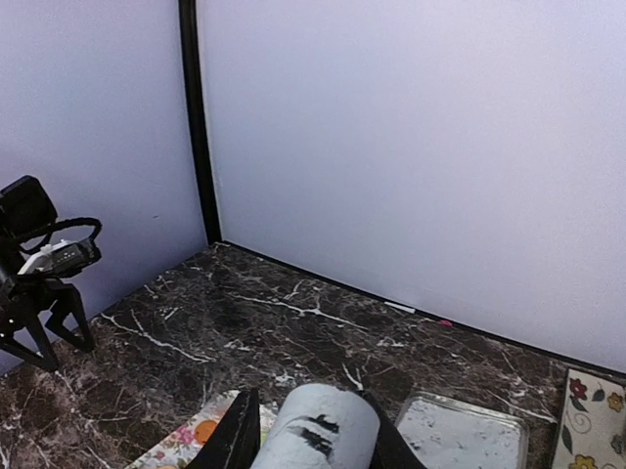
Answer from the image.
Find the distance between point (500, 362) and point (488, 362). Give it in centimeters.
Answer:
Approximately 2.1 centimetres.
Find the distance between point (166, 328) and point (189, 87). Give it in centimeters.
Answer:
Approximately 52.5 centimetres.
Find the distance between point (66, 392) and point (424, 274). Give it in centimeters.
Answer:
Approximately 65.1 centimetres.
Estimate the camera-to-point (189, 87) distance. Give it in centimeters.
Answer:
Approximately 68.8 centimetres.
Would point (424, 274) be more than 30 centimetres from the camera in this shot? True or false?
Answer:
True.
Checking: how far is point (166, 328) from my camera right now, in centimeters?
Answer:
Approximately 55.8 centimetres.
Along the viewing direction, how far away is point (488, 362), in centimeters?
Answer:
Approximately 45.9 centimetres.
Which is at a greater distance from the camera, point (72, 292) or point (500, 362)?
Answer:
Point (500, 362).
